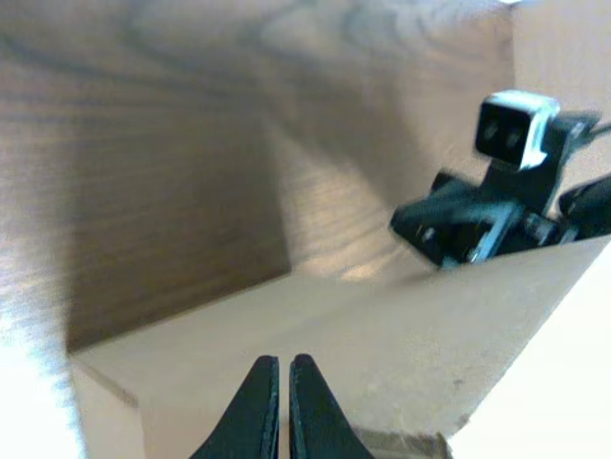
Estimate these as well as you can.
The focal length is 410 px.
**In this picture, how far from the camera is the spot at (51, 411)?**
Around 8.9 inches

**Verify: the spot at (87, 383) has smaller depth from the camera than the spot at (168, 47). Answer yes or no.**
Yes

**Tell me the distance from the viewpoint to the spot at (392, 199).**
Around 19.6 inches

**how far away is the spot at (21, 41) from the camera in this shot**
Around 8.4 inches

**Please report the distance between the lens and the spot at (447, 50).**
Around 23.9 inches

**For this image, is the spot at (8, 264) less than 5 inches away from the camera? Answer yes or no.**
No

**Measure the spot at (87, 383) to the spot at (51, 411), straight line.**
Around 1.6 inches

